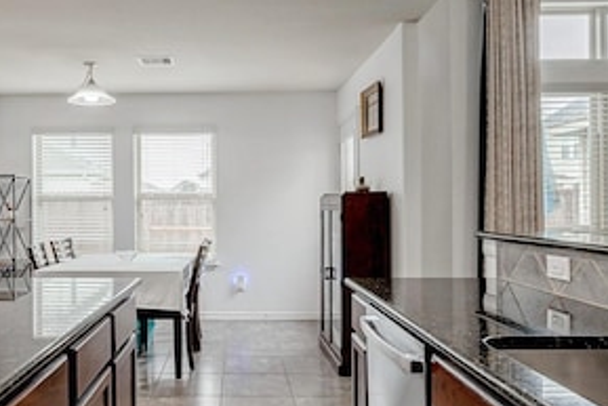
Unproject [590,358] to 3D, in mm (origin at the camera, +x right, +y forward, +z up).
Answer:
(732, 1709, -408)

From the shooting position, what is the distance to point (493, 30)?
4327mm

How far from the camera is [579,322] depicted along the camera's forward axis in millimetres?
1899

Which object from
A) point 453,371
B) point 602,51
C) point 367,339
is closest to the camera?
point 453,371

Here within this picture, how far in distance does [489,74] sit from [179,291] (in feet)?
8.77

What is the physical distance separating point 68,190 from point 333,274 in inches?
129

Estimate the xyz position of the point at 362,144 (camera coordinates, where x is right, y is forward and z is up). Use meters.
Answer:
(0.50, 5.67, 0.54)

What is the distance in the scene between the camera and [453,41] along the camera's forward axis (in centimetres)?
441

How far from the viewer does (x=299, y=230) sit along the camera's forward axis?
22.4ft

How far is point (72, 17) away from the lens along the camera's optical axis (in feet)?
12.4

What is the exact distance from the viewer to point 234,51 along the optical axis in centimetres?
491

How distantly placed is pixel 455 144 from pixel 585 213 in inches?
41.2

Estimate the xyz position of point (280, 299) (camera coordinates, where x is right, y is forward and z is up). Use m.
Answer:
(-0.30, 6.77, -1.08)

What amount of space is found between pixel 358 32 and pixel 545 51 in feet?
4.36

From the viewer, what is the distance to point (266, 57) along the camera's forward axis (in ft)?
17.0

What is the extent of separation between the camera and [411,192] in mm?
4343

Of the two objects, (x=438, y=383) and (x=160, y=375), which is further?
(x=160, y=375)

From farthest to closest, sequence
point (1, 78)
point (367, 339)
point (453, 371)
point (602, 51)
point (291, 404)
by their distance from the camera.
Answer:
1. point (1, 78)
2. point (602, 51)
3. point (291, 404)
4. point (367, 339)
5. point (453, 371)

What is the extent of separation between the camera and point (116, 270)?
4.43 meters

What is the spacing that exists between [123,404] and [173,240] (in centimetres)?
441

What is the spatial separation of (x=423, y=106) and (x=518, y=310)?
2415mm

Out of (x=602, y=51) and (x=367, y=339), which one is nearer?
(x=367, y=339)

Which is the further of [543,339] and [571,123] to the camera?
[571,123]
